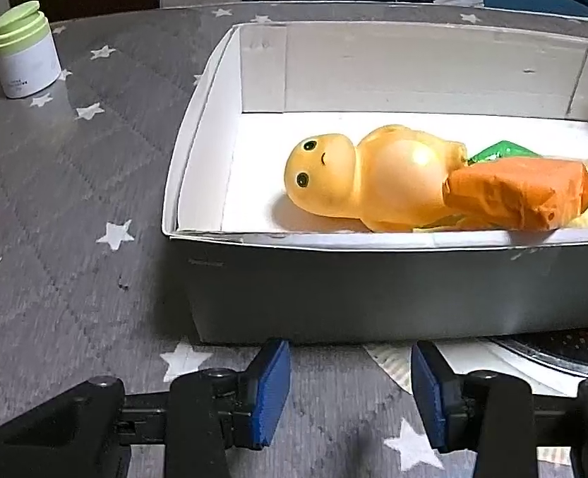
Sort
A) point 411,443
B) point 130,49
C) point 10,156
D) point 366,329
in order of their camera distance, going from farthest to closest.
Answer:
point 130,49 → point 10,156 → point 366,329 → point 411,443

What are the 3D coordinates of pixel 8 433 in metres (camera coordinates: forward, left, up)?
(0.075, 0.049, -0.033)

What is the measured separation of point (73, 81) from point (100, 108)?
75 mm

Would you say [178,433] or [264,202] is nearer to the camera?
[178,433]

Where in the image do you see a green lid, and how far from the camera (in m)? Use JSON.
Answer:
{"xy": [18, 25], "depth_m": 0.392}

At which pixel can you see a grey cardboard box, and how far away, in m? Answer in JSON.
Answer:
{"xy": [421, 286], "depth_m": 0.195}

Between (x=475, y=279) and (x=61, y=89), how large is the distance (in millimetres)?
401

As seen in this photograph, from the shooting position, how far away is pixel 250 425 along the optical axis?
0.104 m

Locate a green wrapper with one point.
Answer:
(498,150)

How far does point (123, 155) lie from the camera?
34.7 centimetres

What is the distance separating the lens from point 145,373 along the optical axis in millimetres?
226

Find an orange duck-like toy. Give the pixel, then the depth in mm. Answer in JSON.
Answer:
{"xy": [371, 180], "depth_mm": 250}

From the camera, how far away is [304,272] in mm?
190

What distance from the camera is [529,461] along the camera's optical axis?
0.068 meters

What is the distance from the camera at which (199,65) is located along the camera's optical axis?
0.439 metres

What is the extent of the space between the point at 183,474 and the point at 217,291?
0.134 m

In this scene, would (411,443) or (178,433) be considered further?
(411,443)

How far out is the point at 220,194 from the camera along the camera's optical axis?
0.283 metres

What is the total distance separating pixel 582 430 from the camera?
0.082 m

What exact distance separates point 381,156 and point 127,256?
0.479ft

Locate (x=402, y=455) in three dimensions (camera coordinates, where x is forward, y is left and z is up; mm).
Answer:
(192, -41, -86)

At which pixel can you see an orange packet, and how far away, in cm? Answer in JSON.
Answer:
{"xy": [519, 194], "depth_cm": 17.3}
